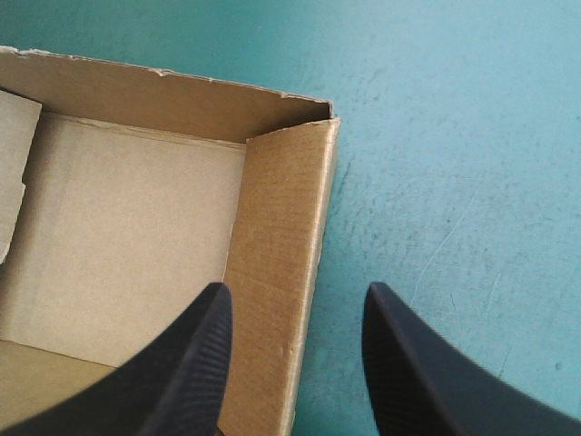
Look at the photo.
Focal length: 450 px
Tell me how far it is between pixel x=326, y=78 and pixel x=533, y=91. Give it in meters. 0.149 metres
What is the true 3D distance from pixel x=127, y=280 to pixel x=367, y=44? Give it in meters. 0.250 metres
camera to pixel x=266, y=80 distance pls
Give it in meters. 0.350 metres
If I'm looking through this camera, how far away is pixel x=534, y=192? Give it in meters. 0.315 metres
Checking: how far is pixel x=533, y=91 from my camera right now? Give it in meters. 0.326 metres
